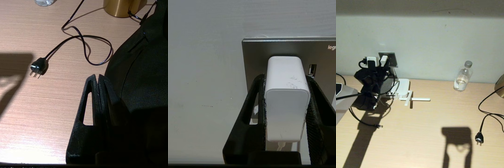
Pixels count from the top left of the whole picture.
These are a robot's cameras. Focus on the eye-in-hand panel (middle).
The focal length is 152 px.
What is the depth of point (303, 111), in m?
0.10
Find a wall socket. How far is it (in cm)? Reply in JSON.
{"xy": [326, 60], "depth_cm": 13.9}
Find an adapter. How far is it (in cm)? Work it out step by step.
Pixel: (286, 98)
Edge pixels: (265, 101), (309, 101)
Size in the image = 309 - 265 = 44 px
Physical size: about 2.9 cm
Distance = focal length * physical size / size in the image = 152 * 2.9 / 44 = 10.0 cm
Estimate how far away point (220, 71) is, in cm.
15.7
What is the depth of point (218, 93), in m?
0.17
